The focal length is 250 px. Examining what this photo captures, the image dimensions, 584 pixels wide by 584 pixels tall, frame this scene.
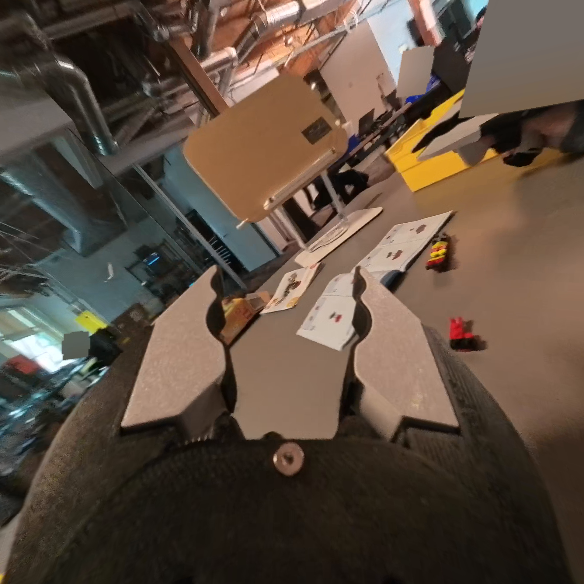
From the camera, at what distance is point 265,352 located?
376 millimetres

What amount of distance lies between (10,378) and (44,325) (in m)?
1.763

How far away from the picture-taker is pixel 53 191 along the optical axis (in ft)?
11.170

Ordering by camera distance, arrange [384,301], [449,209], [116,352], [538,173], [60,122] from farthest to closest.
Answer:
[116,352] > [60,122] > [449,209] > [538,173] > [384,301]

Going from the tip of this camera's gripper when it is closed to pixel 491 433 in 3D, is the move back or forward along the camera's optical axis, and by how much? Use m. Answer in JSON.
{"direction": "back", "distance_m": 0.094}

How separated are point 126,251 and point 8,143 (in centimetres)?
265.0

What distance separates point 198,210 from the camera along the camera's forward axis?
458.1 cm

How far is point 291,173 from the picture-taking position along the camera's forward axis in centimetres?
55.7

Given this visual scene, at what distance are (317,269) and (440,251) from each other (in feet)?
0.814

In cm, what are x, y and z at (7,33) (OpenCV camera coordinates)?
(-200.6, -182.3, 172.9)

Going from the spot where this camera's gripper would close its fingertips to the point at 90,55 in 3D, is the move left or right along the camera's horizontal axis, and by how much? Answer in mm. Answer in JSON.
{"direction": "left", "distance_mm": 2080}

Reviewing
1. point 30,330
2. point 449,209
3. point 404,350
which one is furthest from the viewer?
point 30,330

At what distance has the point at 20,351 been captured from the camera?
455.6 cm

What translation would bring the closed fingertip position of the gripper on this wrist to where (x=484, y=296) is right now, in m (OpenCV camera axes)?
(0.165, 0.019, 0.057)

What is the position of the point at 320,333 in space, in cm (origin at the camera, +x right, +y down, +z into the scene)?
(3.6, 5.3, 31.7)

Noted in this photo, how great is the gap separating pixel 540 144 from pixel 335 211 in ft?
11.412

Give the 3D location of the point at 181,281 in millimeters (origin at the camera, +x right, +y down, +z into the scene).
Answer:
(-2155, -211, 4788)

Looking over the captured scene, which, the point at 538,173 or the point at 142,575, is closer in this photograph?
the point at 142,575

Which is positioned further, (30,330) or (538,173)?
(30,330)

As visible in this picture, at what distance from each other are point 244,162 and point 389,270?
41.9 centimetres

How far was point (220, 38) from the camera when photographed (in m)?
3.671

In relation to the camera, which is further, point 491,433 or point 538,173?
point 538,173

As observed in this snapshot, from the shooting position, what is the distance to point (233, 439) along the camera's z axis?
0.183 ft

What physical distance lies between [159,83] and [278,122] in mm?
3094

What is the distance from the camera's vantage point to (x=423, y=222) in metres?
0.384

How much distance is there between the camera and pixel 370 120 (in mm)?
2542

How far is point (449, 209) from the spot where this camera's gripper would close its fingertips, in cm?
34.0
